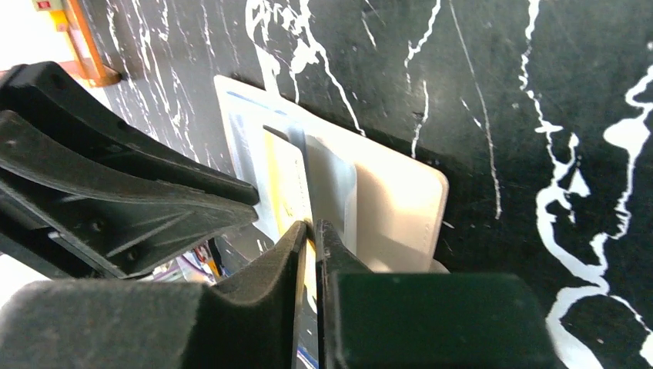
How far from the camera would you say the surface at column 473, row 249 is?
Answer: 11.4 cm.
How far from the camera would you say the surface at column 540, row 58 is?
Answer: 7.7 cm.
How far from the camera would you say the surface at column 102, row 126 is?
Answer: 16.2 cm.
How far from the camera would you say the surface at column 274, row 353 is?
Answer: 7.5 cm.
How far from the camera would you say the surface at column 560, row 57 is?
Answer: 7.4 cm.
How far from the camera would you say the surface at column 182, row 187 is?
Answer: 17.4 cm.
